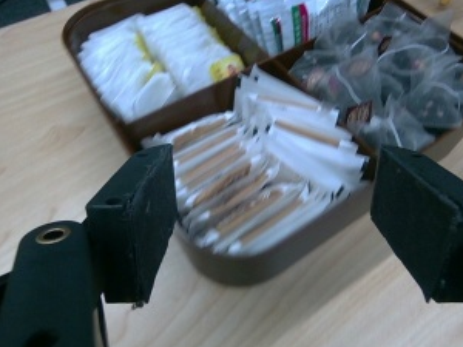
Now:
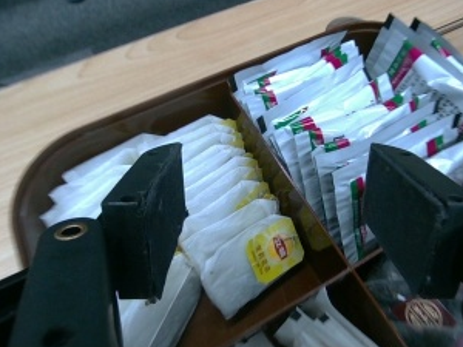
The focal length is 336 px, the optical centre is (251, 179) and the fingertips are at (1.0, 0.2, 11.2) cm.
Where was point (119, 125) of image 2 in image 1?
[118, 8]
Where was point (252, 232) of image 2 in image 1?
[213, 61]
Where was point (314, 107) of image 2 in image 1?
out of view
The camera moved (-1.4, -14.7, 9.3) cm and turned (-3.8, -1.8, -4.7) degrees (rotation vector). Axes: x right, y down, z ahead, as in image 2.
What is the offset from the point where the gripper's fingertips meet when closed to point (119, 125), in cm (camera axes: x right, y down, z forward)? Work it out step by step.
In image 1: (118, 8)
Lens distortion: small
Without the rotation = (118, 8) rotated by (3.8, 1.8, 4.7) degrees = (141, -29)
Parallax in y = -29 - 125 = -154 px
Pixels from centre = -29 - 179 = -208 px
Depth = (focal length × move down - pixels from centre × move ahead) / parallax = (336 × (-14.7) - (-208) × 9.3) / (-154) = (-4939.2 - (-1934.4)) / (-154) = -3004.8 / (-154) = 19.5 cm
Right of the camera = (x - centre x) × depth / focal length = (119 - 251) × 19.5 / 336 = -7.7 cm
Down from the camera = (y - centre y) × depth / focal length = (125 - 179) × 19.5 / 336 = -3.1 cm
Offset = (right, down, depth) - fingertips = (-7.7, -3.1, 19.5) - (1.0, 0.2, 11.2) = (-8.7, -3.3, 8.3) cm
Is that point where the fingertips would close? no
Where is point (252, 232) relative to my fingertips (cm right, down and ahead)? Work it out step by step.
In image 1: (213, 61)
Lens distortion: small
Without the rotation = (213, 61) rotated by (3.8, 1.8, 4.7) degrees = (234, 33)
Parallax in y = 33 - 232 = -199 px
Pixels from centre = 33 - 179 = -146 px
Depth = (focal length × move down - pixels from centre × move ahead) / parallax = (336 × (-14.7) - (-146) × 9.3) / (-199) = (-4939.2 - (-1357.8)) / (-199) = -3581.4 / (-199) = 18.0 cm
Right of the camera = (x - centre x) × depth / focal length = (252 - 251) × 18.0 / 336 = 0.1 cm
Down from the camera = (y - centre y) × depth / focal length = (232 - 179) × 18.0 / 336 = 2.8 cm
Offset = (right, down, depth) - fingertips = (0.1, 2.8, 18.0) - (1.0, 0.2, 11.2) = (-0.9, 2.6, 6.8) cm
Is that point where the fingertips would close? no
